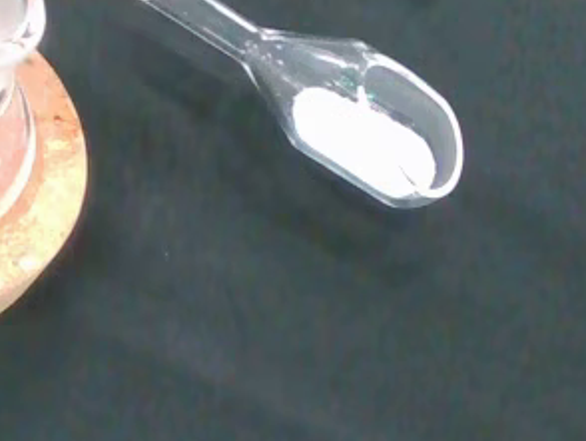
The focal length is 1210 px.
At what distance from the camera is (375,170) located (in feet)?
1.177

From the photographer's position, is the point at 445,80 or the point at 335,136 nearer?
the point at 335,136

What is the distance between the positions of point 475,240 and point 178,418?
117 mm

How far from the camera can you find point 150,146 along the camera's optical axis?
1.102ft

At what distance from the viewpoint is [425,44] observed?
39.5 centimetres

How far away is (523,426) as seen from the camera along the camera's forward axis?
0.361m

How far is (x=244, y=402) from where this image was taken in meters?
0.322

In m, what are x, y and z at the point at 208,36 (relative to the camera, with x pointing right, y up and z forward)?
(-0.024, 0.052, 0.349)

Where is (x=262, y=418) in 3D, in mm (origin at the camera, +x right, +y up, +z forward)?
(-8, -53, 322)

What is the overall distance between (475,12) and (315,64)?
0.085m

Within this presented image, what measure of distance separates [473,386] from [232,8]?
132 mm

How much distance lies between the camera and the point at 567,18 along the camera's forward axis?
42.8cm

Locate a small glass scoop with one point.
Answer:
(347, 120)

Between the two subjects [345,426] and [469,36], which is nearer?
[345,426]

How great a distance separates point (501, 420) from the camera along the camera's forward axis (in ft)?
1.175

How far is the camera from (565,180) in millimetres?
402

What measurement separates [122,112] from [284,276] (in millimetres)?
64

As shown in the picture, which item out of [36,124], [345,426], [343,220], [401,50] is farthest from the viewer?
[401,50]
